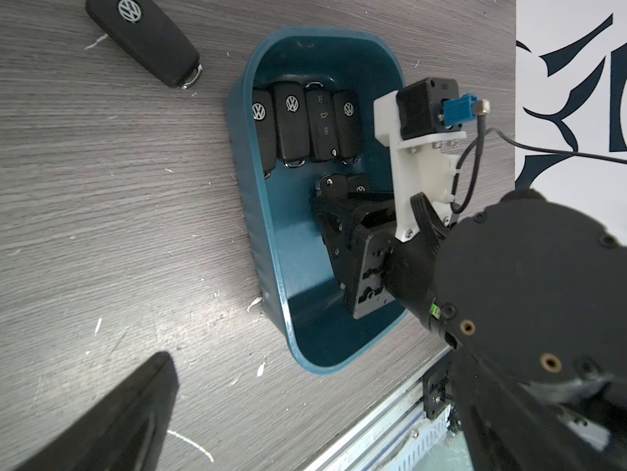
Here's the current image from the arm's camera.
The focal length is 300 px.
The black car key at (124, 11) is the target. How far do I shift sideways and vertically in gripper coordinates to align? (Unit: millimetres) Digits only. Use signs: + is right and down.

-115, -103

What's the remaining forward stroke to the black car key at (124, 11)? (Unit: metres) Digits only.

0.151

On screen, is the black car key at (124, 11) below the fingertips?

no

